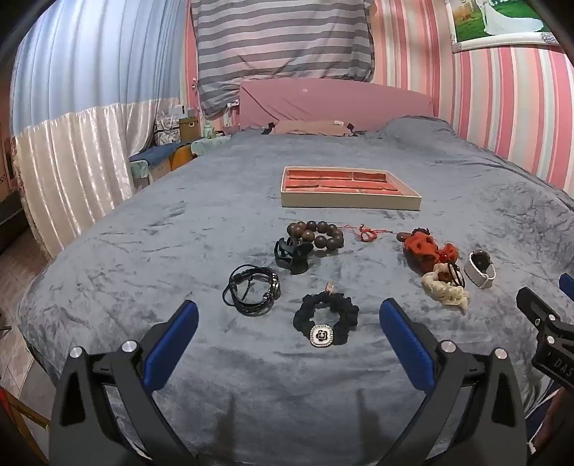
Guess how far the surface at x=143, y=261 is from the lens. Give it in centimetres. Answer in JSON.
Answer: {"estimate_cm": 31.3}
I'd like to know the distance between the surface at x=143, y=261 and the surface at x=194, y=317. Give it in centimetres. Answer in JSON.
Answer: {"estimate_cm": 29.0}
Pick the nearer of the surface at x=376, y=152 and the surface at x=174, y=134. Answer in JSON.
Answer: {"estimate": "surface at x=376, y=152"}
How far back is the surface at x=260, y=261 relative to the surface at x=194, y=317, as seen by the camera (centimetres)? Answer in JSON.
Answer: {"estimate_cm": 22.2}
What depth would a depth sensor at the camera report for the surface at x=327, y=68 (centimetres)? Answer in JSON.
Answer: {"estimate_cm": 166.3}
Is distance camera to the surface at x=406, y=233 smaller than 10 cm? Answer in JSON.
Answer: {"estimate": false}
